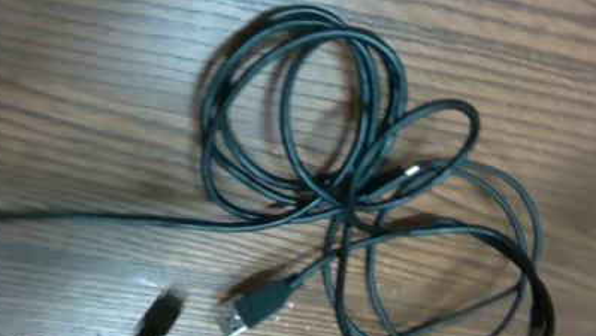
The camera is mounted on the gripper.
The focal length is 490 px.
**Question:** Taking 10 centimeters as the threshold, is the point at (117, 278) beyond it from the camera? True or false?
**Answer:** True.

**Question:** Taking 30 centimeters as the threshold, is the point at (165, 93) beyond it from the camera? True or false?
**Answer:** False.

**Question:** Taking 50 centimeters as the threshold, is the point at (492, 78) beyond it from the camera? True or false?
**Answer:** False.

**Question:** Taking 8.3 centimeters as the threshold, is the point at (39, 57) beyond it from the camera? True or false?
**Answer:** True.

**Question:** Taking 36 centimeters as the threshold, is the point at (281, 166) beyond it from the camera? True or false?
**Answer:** False.

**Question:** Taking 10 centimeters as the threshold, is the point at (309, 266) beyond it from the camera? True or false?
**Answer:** True.

